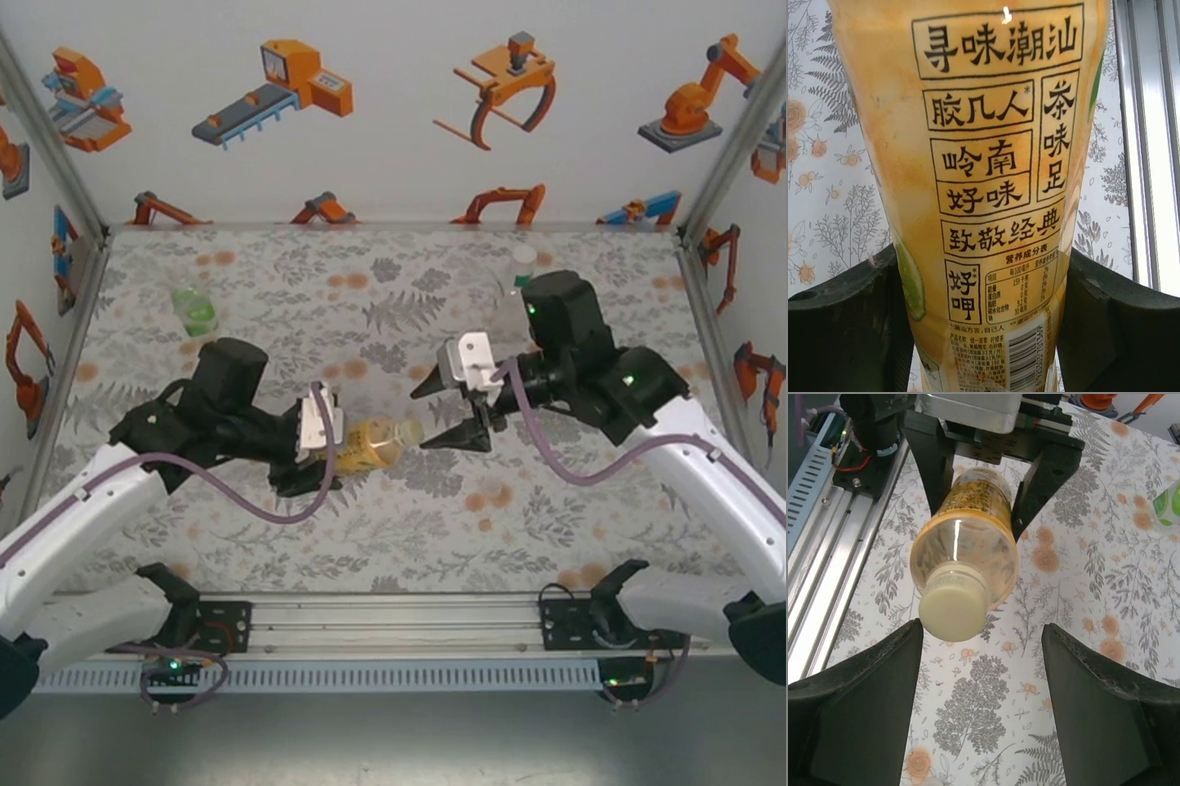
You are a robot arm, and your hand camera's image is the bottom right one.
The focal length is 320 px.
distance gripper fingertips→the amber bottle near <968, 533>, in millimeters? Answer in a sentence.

The amber bottle near <968, 533> lies roughly 50 millimeters from the fingertips.

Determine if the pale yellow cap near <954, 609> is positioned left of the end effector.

Yes.

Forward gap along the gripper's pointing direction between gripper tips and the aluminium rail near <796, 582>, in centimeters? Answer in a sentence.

The fingertips would come level with the aluminium rail near <796, 582> after a forward move of 18.8 centimeters.

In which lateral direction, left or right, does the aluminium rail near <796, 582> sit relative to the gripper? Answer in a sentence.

From the hand's current position, the aluminium rail near <796, 582> is to the left.

